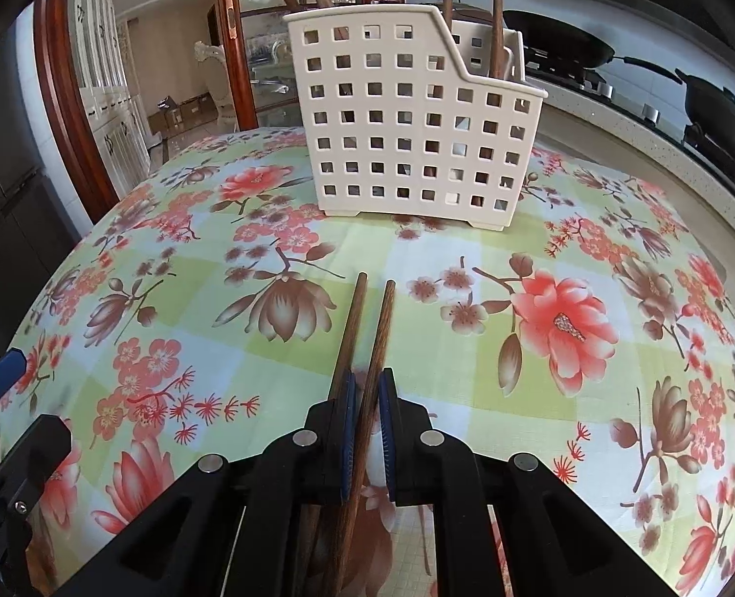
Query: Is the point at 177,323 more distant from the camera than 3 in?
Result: yep
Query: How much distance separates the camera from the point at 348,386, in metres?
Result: 0.109 m
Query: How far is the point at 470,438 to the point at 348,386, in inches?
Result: 2.2 in
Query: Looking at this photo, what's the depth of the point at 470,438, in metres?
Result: 0.112 m
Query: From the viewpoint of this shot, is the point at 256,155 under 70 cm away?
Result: yep
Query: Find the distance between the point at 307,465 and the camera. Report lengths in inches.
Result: 2.8 in
